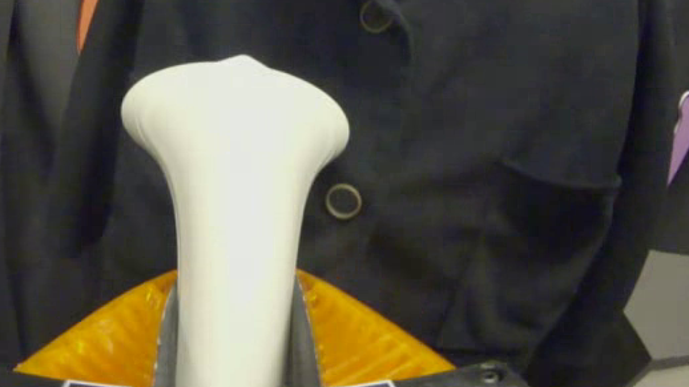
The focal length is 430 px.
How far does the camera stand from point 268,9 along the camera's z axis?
0.235 meters

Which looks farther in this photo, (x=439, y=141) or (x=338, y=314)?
(x=439, y=141)

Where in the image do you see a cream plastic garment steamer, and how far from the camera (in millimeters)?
(233, 178), 122 millimeters

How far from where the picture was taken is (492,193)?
0.252 metres

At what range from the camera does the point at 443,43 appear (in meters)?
0.237

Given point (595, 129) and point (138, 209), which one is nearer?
point (595, 129)

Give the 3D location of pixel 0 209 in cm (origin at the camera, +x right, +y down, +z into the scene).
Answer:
(-77.6, 9.1, 76.5)

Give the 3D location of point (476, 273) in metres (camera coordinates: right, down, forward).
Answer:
(0.086, 0.061, 0.261)

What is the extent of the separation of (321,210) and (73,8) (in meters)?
0.785

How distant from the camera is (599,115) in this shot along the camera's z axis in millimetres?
240

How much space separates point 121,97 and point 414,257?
242 mm

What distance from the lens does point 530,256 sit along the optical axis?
0.840ft

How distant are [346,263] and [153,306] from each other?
0.531 ft

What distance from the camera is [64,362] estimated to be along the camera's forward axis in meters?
0.080

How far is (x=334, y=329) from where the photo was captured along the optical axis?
11.7cm

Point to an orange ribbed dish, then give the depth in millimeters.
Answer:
(357, 338), 112 millimeters

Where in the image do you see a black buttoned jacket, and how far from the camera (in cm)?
(443,59), 23.9 cm

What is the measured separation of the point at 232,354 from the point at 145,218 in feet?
0.677

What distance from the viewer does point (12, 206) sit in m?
0.812

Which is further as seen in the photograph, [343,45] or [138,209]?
[138,209]
